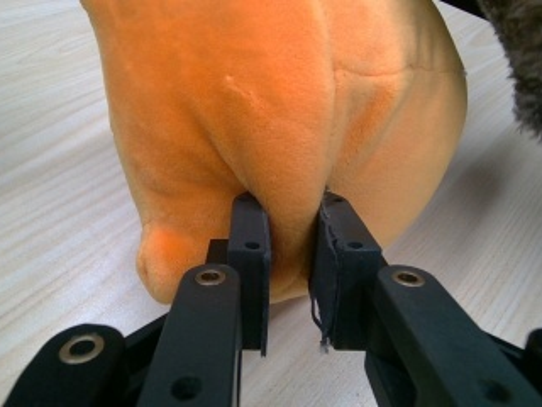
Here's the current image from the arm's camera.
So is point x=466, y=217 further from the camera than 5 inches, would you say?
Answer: yes
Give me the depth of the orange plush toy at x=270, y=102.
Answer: Looks like 3.3 inches.
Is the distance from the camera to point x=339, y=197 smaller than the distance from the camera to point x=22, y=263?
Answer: yes
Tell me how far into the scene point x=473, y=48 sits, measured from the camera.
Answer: Looks like 12.1 inches.
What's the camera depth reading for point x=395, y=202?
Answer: The camera is 5.0 inches from point x=395, y=202.
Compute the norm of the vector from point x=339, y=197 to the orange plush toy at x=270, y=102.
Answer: Best guess: 1.3 inches.
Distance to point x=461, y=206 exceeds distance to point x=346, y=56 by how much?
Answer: 3.5 inches more distance.
